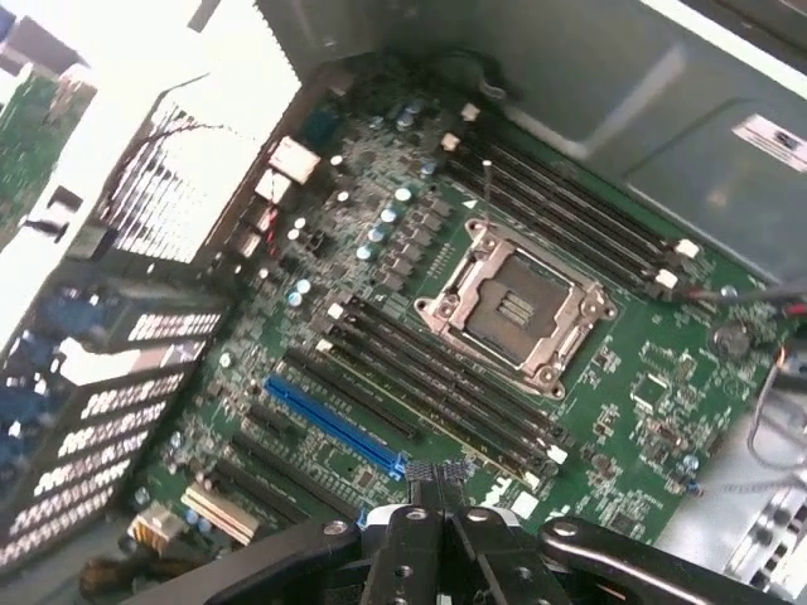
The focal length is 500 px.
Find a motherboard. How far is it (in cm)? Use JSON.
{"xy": [455, 299], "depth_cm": 29.5}
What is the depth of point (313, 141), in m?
0.297
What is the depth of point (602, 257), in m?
0.293
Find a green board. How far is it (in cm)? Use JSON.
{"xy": [646, 366], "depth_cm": 29.3}
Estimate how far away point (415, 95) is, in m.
0.300
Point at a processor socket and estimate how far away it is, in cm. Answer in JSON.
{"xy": [513, 308], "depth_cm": 29.5}
